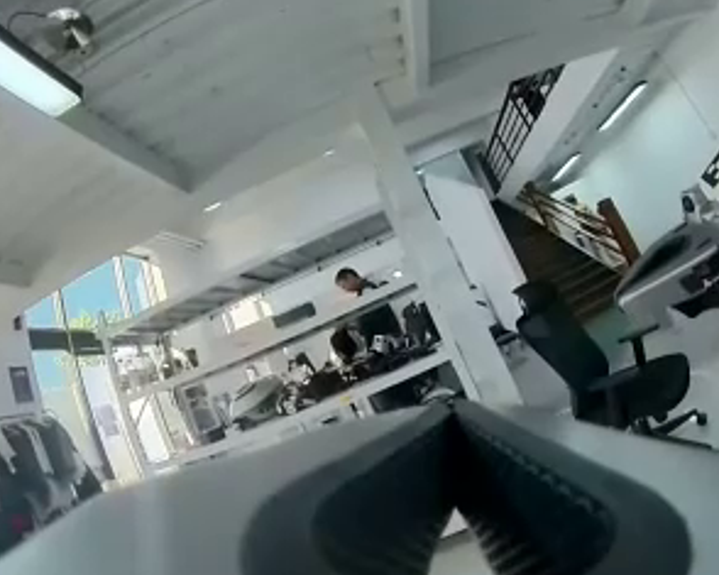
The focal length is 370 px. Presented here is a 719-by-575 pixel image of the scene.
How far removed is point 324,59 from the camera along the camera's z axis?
232.6cm

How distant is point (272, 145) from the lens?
2895mm

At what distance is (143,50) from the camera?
1.798 meters

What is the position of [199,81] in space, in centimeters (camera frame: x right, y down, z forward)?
(-111.5, -128.7, 220.5)

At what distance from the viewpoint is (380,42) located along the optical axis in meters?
2.281

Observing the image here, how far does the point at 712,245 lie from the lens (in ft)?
0.708

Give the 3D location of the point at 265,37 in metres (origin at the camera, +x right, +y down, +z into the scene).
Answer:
(-0.655, -1.487, 1.996)

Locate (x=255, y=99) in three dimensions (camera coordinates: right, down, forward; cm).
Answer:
(-81.9, -134.4, 254.2)

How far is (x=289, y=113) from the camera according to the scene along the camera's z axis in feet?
9.328

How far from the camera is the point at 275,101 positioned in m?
2.634

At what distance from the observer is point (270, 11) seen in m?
1.795

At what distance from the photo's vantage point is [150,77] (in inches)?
79.30

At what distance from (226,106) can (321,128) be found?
738 mm
